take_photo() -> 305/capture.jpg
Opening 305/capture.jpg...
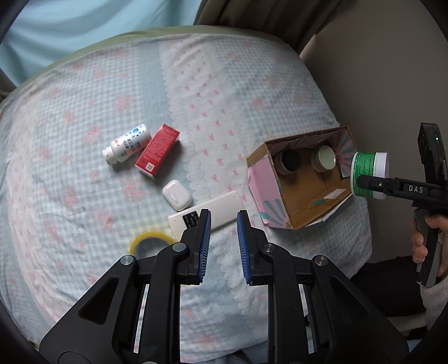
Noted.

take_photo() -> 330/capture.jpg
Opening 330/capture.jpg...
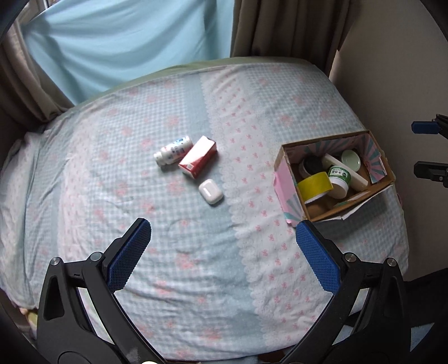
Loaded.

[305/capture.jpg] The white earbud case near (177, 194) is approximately 6 cm in width.
